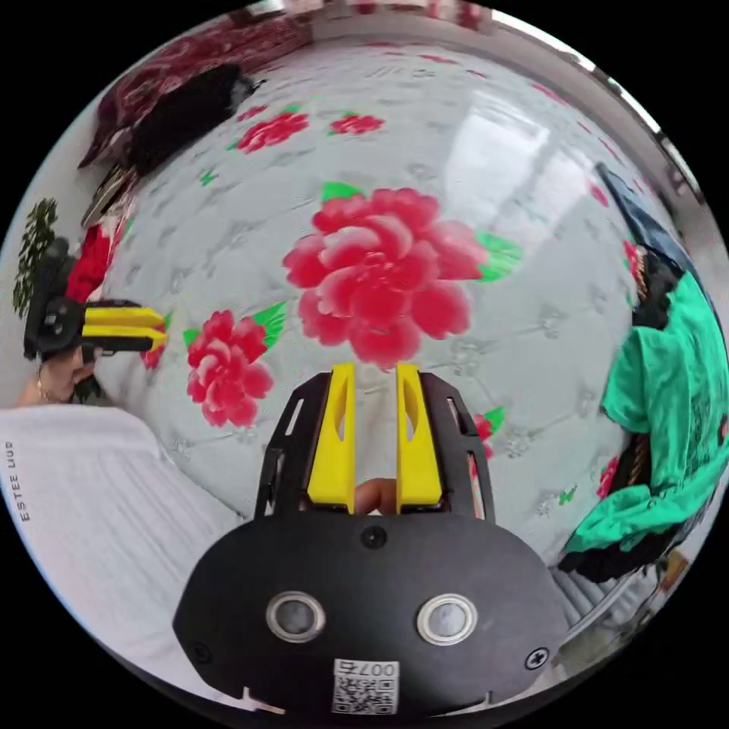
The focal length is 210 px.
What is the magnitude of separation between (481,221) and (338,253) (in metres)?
0.174

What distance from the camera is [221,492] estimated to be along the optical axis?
23.2cm

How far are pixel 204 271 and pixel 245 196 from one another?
0.126 m

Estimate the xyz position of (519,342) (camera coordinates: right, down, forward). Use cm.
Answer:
(16.8, -3.3, 19.6)

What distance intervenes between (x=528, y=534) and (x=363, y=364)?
1.111 feet

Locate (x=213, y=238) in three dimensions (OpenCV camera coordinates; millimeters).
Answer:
(-214, -191, 222)

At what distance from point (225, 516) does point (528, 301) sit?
49.0cm

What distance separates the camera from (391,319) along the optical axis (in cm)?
20.8

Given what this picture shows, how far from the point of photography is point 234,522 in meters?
0.231

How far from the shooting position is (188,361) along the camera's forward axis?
22.9 centimetres

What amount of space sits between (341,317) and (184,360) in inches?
8.92

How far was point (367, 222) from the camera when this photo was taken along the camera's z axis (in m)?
0.205

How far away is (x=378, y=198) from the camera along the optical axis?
0.663ft

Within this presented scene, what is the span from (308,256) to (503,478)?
338 mm

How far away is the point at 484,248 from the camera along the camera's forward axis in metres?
0.195

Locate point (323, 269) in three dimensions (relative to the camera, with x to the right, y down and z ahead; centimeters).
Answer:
(-4.5, -11.0, 21.1)

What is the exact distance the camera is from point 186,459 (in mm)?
235

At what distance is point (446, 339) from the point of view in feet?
0.667
